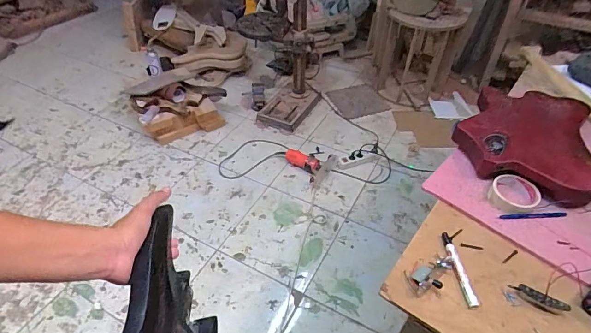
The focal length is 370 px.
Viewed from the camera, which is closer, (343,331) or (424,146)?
(343,331)

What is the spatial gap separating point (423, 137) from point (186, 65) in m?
1.445

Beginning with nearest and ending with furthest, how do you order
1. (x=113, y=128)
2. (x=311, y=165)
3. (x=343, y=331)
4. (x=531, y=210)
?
(x=531, y=210), (x=343, y=331), (x=311, y=165), (x=113, y=128)

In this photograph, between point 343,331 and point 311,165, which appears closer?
point 343,331

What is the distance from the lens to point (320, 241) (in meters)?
1.513

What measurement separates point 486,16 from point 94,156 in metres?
2.418

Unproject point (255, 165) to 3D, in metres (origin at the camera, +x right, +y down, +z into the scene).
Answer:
(-0.199, -0.003, 1.818)

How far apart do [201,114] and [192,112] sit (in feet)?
0.156

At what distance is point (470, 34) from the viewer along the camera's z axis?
2.430 m

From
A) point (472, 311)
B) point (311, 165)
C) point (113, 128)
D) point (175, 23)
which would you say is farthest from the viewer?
point (175, 23)

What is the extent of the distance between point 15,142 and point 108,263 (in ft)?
6.369

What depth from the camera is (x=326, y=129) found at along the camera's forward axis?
1.993m

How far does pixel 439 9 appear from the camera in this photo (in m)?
1.860

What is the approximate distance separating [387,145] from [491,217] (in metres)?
1.189

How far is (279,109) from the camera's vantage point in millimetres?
2018

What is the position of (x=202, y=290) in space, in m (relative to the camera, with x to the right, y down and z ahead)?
(-0.339, 0.454, 1.342)

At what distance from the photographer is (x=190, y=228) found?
1.548 m

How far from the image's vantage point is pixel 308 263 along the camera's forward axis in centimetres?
145.2

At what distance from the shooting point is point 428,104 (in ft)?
7.073

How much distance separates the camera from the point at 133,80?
227.8 cm

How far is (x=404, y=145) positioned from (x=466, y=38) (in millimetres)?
1111

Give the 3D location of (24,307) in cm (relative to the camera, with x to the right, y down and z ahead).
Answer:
(-97.0, 50.5, 131.4)
